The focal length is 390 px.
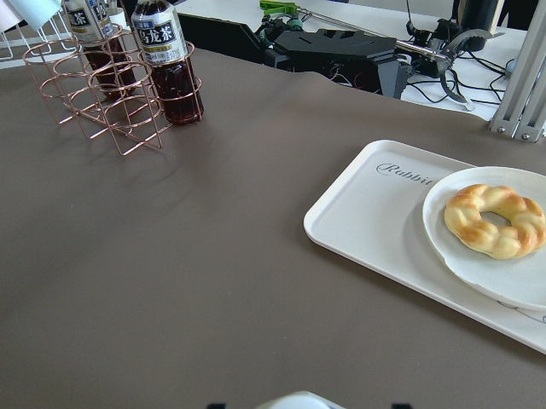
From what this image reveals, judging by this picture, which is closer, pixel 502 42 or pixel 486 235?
pixel 486 235

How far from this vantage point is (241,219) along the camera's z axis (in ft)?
1.622

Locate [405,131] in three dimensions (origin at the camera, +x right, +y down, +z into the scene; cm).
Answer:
(20.2, -11.0, 60.6)

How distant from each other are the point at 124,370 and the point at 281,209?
0.820 ft

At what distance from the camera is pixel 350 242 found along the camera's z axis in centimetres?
45.5

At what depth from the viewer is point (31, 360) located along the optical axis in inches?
14.85

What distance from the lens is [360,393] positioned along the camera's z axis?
33.8 cm

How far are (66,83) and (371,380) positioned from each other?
2.575 ft

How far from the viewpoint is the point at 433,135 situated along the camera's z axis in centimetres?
59.4

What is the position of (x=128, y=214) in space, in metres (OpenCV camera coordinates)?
(-0.190, 0.014, 0.514)

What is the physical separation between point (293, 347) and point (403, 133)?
38.1 cm

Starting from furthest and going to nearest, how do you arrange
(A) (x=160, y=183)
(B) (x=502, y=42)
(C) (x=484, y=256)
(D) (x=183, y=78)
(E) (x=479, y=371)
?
1. (B) (x=502, y=42)
2. (D) (x=183, y=78)
3. (A) (x=160, y=183)
4. (C) (x=484, y=256)
5. (E) (x=479, y=371)

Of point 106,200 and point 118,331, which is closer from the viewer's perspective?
point 118,331

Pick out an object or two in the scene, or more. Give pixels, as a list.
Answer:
- cap (294, 400)

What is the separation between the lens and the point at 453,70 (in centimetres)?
94.6

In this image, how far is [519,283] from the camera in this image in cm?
39.6

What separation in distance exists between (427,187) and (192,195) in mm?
311

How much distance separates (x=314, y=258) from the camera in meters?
0.444
